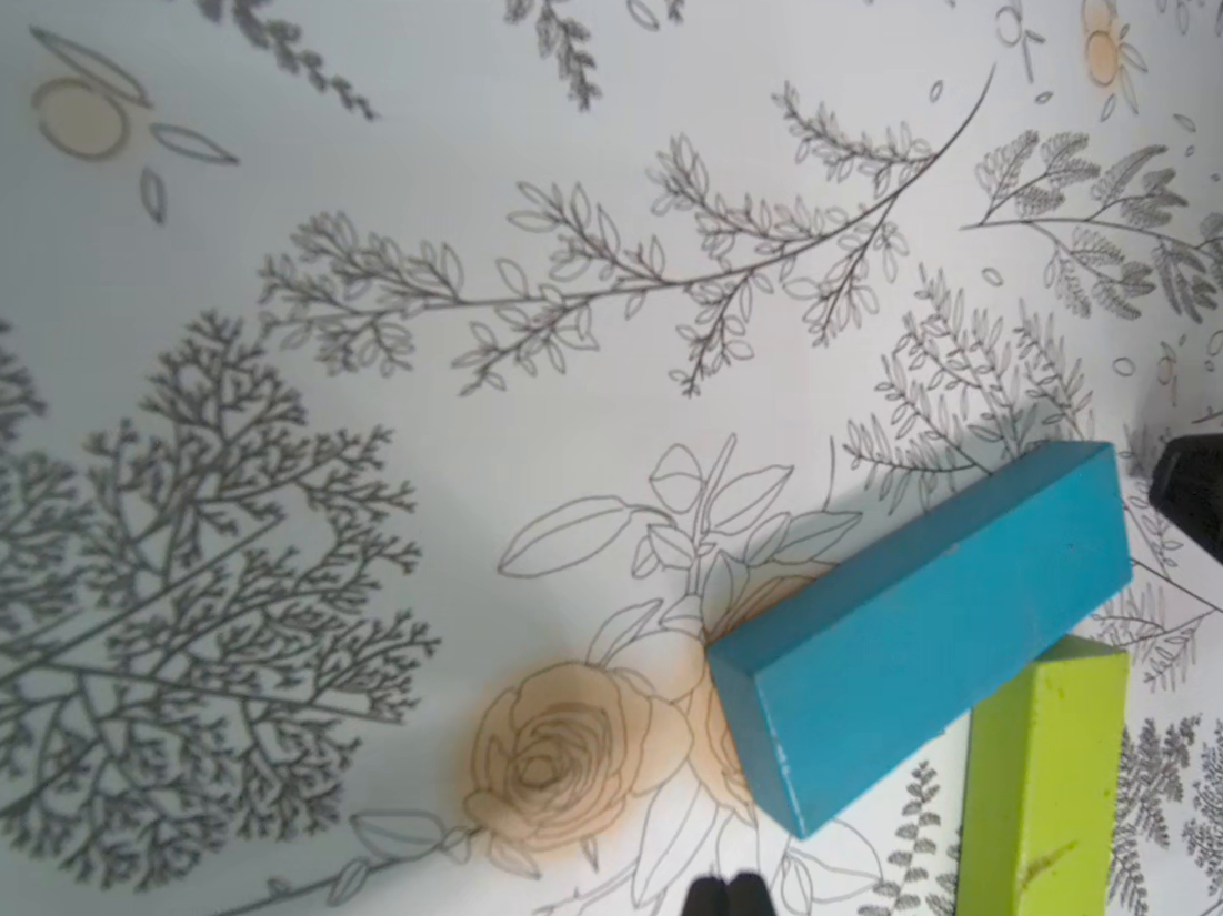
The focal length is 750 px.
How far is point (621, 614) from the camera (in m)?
0.112
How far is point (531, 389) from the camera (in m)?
0.102
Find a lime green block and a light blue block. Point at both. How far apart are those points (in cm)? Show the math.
Lime green block: at (1049, 728), depth ~ 14.2 cm
Light blue block: at (863, 664), depth ~ 11.8 cm
Gap across the image ~ 4.3 cm
Depth gap = 14.2 - 11.8 = 2.4 cm
Total distance = sqrt(gap across the image**2 + depth gap**2) = sqrt(4.3**2 + 2.4**2) = 4.9 cm
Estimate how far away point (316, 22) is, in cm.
8.6
